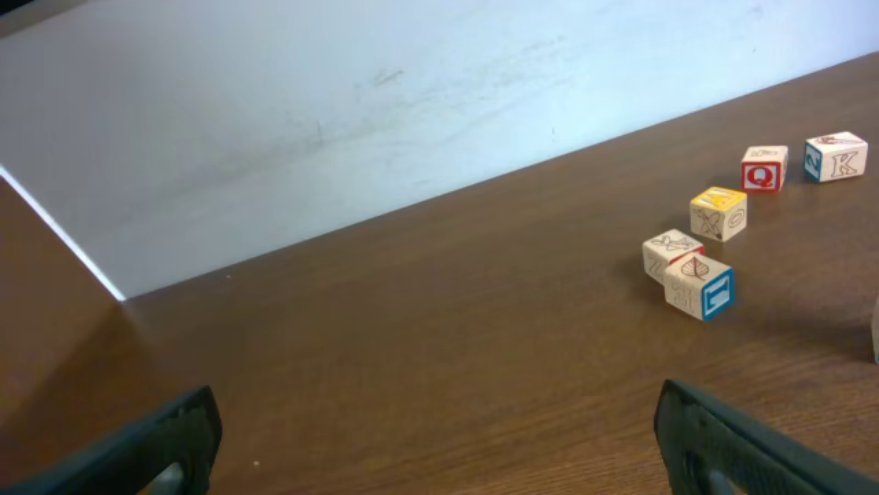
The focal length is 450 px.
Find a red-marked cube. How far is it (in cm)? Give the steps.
Location: (764, 162)
Edges: (765, 146), (765, 190)
Size in pixels = 190 - 146 = 44 px
Real size ≈ 3.9 cm
Distance = focal length * real size / size in pixels = 450 * 3.9 / 44 = 39.9 cm
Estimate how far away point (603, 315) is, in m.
0.34
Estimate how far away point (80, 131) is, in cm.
59.0
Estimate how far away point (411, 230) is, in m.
0.57
